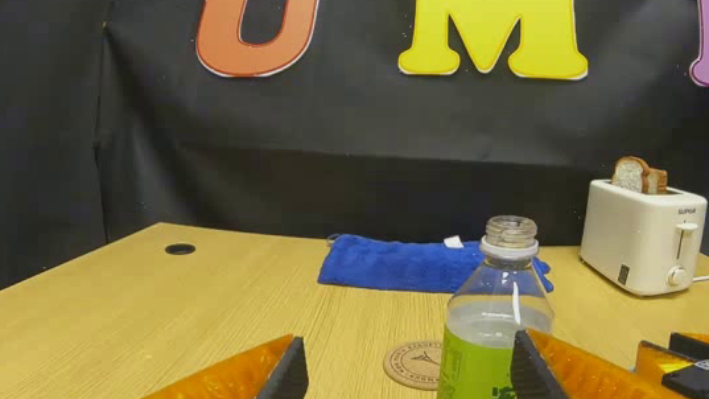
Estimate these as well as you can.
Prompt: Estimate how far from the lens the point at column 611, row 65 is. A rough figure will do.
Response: I'd estimate 0.57 meters.

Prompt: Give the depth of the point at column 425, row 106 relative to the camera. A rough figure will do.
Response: Its depth is about 0.66 meters.

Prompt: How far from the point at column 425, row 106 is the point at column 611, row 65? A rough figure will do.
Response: Roughly 0.33 meters in a straight line.

